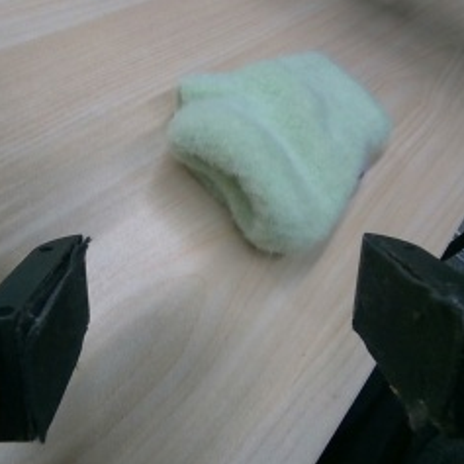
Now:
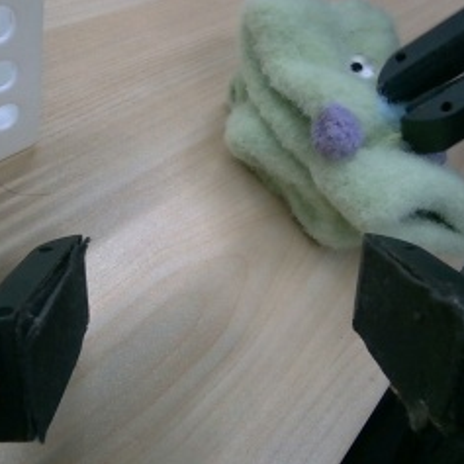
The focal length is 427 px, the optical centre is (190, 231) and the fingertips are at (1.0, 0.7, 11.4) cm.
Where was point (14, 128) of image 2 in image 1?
out of view
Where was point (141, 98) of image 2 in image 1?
[98, 116]
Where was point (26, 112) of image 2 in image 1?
out of view
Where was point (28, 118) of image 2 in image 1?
out of view
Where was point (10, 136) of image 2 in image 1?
out of view
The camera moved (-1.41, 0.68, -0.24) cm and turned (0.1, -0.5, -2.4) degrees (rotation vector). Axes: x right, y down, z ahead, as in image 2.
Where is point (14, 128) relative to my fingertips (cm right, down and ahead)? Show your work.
Same point in image 1: out of view, so can't triangulate
Depth ≈ 12.9 cm
Right of the camera = (x − centre x) × depth ÷ focal length = (14 − 190) × 12.9 ÷ 427 = -5.3 cm
Down from the camera = (y − centre y) × depth ÷ focal length = (128 − 231) × 12.9 ÷ 427 = -3.1 cm
From the fingertips = (right, down, depth) − fingertips = (-5.3, -3.1, 12.9) − (1.0, 0.7, 11.4) = (-6.3, -3.8, 1.5) cm
Would the fingertips close on that exact spot? no
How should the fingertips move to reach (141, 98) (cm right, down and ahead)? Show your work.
Same point in image 1: (98, 116)
Lens distortion: small
Without the rotation = (98, 116) rotated by (-0.1, 0.5, 2.4) degrees = (107, 113)
Shift in x = 107 − 141 = -34 px
Pixels from centre = 107 − 190 = -83 px
Depth = (focal length × move right − pixels from centre × move ahead) ÷ shift = (427 × (-1.41) − (-83) × (-0.24)) ÷ (-34) = (-602.07 − 19.92) ÷ (-34) = -621.99 ÷ (-34) = 18.3 cm
Right of the camera = (x − centre x) × depth ÷ focal length = (141 − 190) × 18.3 ÷ 427 = -2.1 cm
Down from the camera = (y − centre y) × depth ÷ focal length = (98 − 231) × 18.3 ÷ 427 = -5.7 cm
From the fingertips = (right, down, depth) − fingertips = (-2.1, -5.7, 18.3) − (1.0, 0.7, 11.4) = (-3.1, -6.4, 6.9) cm
Would the fingertips close on that exact spot? no
